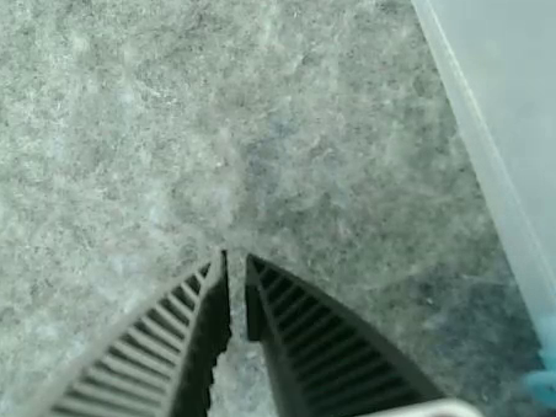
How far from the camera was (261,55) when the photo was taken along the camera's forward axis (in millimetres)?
151

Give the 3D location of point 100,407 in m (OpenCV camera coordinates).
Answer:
(-0.026, 0.030, 0.085)

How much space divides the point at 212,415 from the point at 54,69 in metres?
0.110

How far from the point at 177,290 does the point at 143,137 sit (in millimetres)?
58

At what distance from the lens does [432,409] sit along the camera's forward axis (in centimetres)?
7.7

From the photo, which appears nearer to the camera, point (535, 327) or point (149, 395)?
point (149, 395)

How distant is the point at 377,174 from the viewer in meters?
0.139

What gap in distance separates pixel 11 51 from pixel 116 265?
0.078 m

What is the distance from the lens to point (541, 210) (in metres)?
0.128

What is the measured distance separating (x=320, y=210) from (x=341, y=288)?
0.066ft

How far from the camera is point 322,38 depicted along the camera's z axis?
0.482ft

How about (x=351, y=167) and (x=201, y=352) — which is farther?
(x=351, y=167)

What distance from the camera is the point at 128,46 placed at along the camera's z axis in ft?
0.534

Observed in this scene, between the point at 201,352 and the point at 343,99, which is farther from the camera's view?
the point at 343,99

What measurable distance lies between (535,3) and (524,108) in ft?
0.088

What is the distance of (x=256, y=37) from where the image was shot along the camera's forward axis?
0.152m

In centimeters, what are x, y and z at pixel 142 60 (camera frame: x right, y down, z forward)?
(-4.0, -4.3, 16.1)

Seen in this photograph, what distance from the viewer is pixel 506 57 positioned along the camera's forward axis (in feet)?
0.439

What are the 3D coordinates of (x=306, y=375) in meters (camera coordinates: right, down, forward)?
(0.005, 0.028, 0.094)

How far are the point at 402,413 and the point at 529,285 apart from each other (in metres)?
0.066

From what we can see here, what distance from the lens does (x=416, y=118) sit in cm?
13.8
